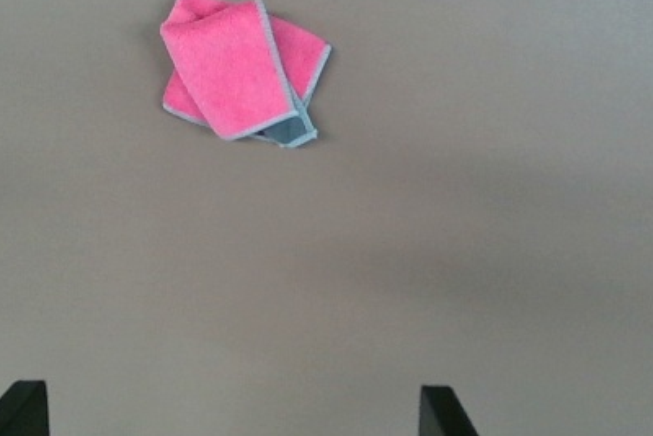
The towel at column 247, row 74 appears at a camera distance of 0.511 m.
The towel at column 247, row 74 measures 0.120 m across.
